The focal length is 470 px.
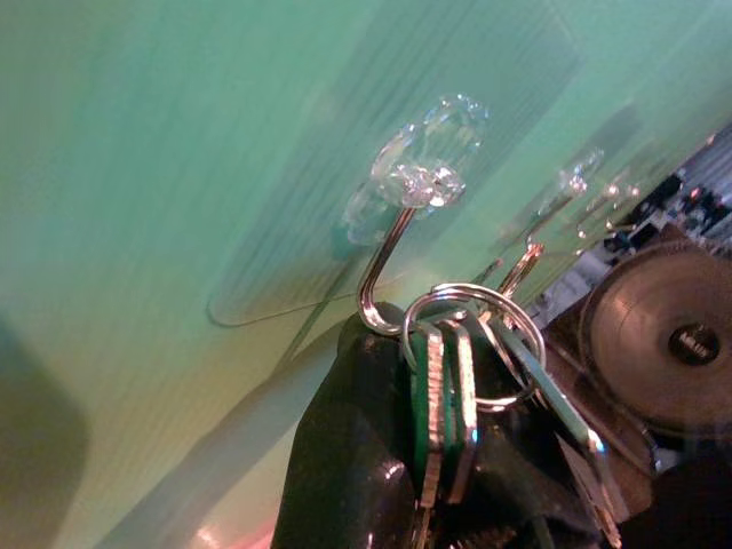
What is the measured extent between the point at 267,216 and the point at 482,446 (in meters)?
0.04

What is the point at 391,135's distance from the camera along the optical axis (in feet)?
0.23

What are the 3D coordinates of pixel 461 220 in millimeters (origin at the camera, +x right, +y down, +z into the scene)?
(21, -13, 108)

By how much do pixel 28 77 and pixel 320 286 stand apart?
0.208 ft

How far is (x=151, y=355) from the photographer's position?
66 millimetres

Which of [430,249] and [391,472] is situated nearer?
[391,472]

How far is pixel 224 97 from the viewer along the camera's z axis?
1.90 inches

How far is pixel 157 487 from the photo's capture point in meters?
0.10

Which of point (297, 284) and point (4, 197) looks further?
point (297, 284)

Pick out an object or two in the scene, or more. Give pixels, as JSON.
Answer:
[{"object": "keys", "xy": [452, 389]}]

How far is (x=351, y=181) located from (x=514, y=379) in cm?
4.0

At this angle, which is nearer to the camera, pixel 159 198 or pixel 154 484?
pixel 159 198

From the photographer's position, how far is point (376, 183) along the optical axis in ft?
0.23

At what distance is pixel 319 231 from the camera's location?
69 millimetres

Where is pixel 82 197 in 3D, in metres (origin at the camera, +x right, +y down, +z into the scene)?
(-0.028, -0.008, 0.046)

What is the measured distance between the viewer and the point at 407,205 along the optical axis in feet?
0.25

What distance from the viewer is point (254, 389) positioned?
0.337 ft
